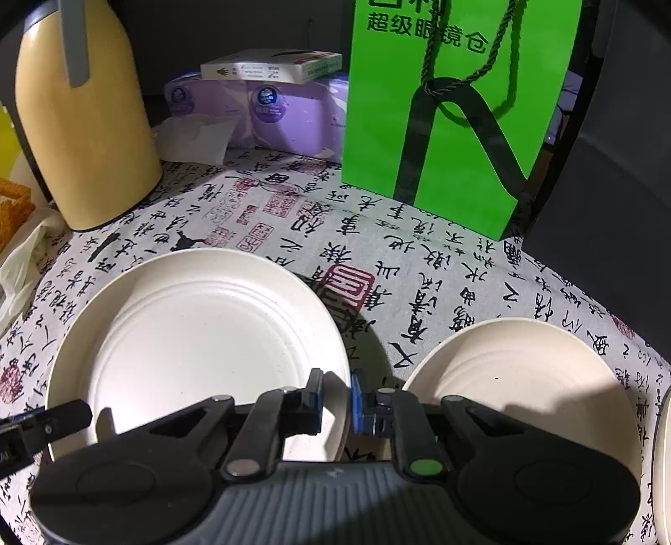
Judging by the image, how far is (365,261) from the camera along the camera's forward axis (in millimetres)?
250

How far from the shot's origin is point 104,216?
0.875ft

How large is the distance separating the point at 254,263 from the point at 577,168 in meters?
0.270

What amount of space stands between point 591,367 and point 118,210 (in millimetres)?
472

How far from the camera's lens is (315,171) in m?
0.331

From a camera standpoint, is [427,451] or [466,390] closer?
[427,451]

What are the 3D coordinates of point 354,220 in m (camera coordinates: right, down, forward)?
(0.016, -0.073, 0.269)

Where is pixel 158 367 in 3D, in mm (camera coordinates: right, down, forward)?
(-110, 40, 168)

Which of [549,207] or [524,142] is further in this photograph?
[549,207]

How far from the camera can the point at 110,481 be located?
4.2cm

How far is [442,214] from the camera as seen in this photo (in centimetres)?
29.0

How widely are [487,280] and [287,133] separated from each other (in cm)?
27.1

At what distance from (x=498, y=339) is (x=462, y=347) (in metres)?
0.032

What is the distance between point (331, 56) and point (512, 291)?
314mm

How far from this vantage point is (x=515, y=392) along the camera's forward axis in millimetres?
187

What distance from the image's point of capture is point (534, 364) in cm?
19.3

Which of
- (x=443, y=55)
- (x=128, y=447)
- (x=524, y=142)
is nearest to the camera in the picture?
(x=128, y=447)

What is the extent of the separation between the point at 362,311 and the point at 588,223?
0.224m

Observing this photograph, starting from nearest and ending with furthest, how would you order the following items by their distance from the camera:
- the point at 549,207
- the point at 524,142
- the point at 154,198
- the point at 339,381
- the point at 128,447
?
the point at 128,447
the point at 339,381
the point at 524,142
the point at 549,207
the point at 154,198

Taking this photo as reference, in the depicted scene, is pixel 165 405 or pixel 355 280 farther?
pixel 355 280

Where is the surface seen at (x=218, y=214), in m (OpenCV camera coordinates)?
(-0.116, -0.088, 0.283)

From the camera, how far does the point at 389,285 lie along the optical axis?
0.238 meters

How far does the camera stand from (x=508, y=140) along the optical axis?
0.205 metres
